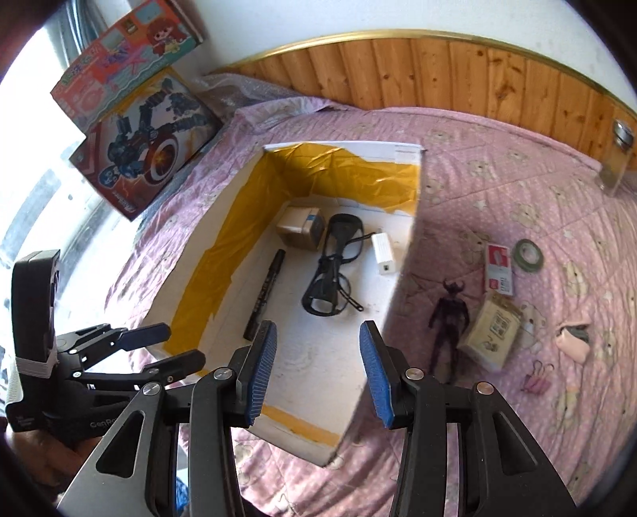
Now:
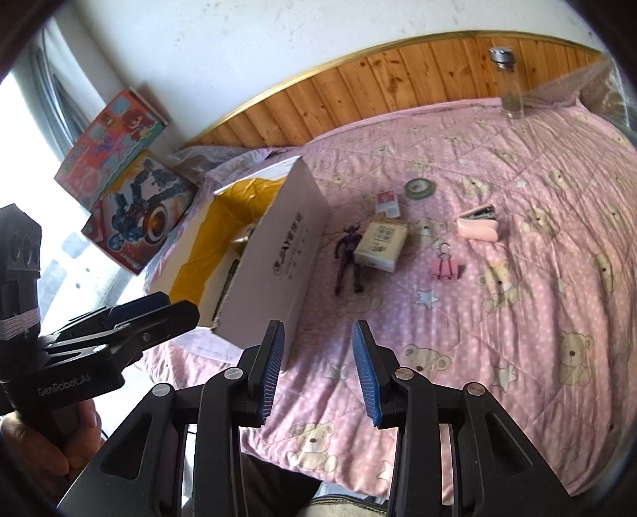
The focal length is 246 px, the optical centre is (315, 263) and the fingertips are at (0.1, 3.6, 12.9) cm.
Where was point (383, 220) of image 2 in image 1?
[499, 300]
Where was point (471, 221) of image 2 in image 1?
[573, 337]
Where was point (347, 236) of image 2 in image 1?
[448, 298]
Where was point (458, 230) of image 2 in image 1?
[557, 338]
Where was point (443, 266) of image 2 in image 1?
[537, 383]
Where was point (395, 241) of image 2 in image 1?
[508, 339]
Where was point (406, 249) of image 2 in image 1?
[511, 350]
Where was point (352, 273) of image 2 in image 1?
[448, 358]
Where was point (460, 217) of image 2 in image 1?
[565, 326]
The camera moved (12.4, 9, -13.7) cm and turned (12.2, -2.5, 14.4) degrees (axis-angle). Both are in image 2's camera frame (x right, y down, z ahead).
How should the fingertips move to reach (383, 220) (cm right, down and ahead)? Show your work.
Same point in image 1: (499, 300)
Lens distortion: too large to triangulate
Depth by eye: about 32.5 cm
Right of the camera: about 9.4 cm
Down from the camera: about -5.9 cm
From the fingertips = (right, down, depth) - fingertips = (9.4, -5.9, 32.5) - (0.1, 3.6, 12.9) = (9.3, -9.5, 19.6) cm
Between the fingers? no
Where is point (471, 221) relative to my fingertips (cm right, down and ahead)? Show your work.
Same point in image 1: (573, 337)
Lens distortion: too large to triangulate
Depth by eye: about 26.2 cm
Right of the camera: about 19.7 cm
Down from the camera: about -5.4 cm
From the fingertips = (right, down, depth) - fingertips = (19.7, -5.4, 26.2) - (0.1, 3.6, 12.9) = (19.6, -9.0, 13.3) cm
Between the fingers? no
